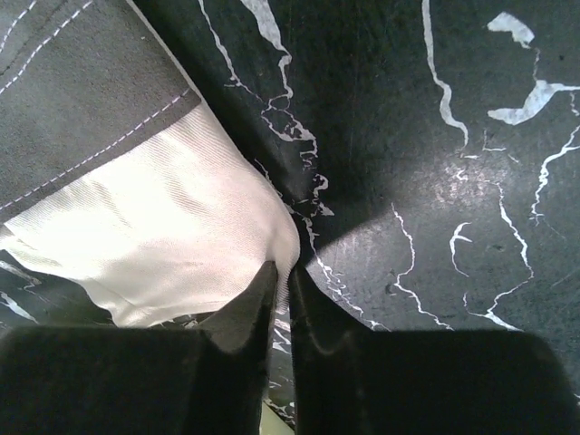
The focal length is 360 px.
The real-world distance between pixel [75, 157] and pixel [148, 125] is approximately 3.4cm.
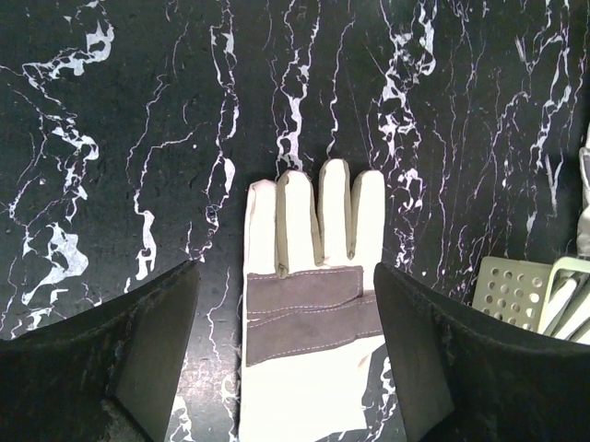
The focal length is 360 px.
The real-world distance between pixel [228, 147] and pixel [289, 315] is approximately 14.9cm.
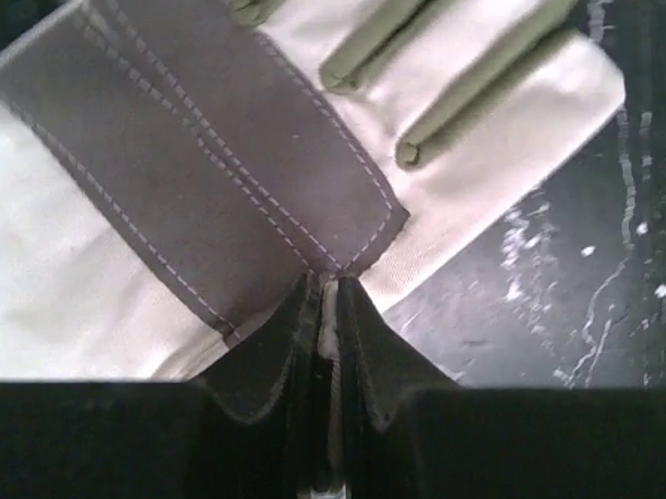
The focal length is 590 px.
The real-world distance between pixel [119, 210] and pixel [231, 151] is approximately 3.9cm.
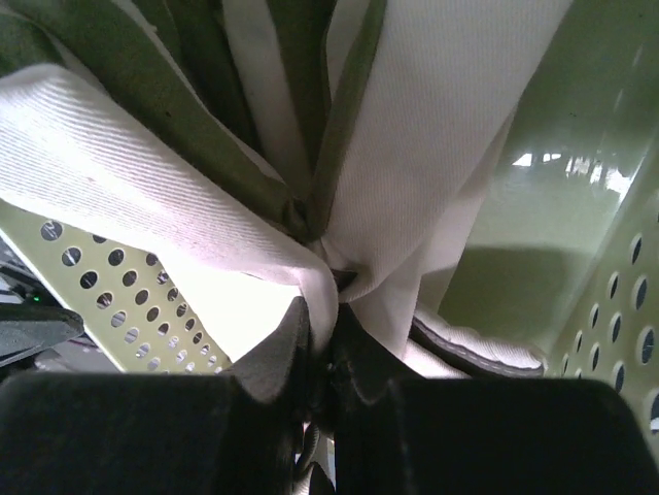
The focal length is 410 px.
The real-world distance between pixel [258, 442] and pixel [9, 292] is approximately 67.4cm.
